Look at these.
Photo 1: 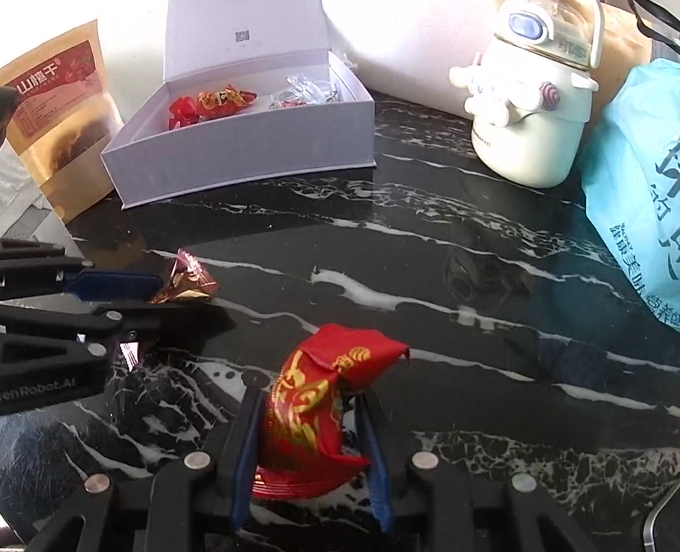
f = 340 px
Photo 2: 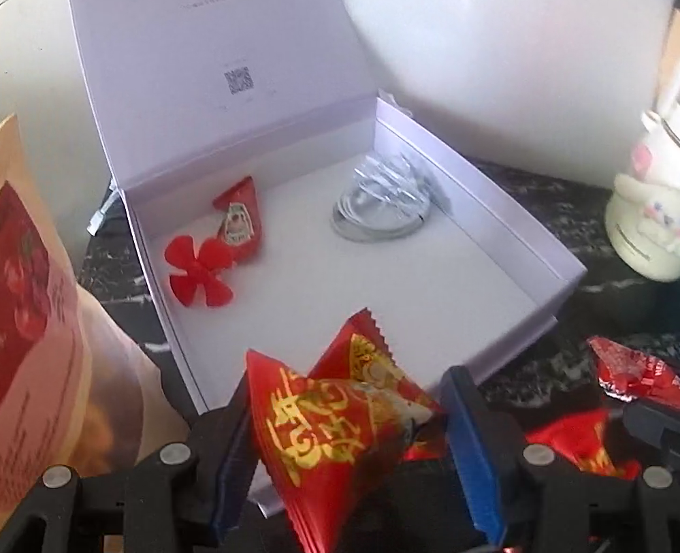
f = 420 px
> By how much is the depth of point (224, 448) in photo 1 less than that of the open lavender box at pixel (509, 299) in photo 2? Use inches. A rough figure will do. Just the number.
8
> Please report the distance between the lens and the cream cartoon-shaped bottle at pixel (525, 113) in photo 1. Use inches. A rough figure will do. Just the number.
8
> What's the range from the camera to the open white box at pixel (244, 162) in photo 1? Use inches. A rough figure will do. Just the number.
10
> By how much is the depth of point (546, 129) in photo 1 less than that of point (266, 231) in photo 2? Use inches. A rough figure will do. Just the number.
4
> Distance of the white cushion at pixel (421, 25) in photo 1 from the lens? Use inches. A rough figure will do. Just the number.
12
